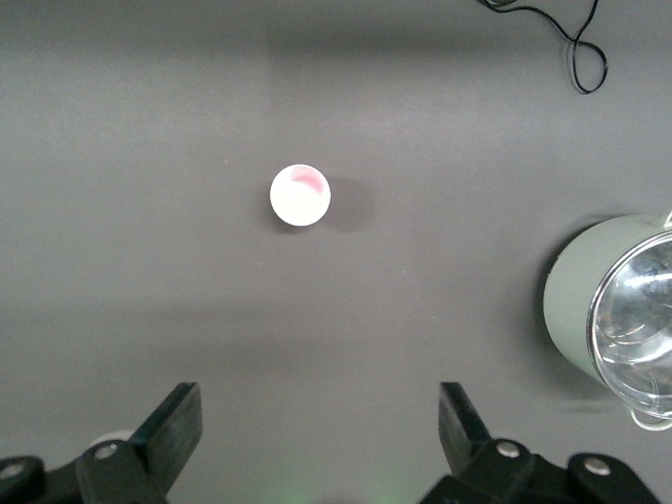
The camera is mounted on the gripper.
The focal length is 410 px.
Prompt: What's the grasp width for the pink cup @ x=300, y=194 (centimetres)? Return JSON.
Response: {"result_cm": 8.2}

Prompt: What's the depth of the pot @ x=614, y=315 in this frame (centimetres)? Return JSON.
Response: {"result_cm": 60.6}

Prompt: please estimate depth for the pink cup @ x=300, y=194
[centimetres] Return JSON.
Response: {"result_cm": 57.4}

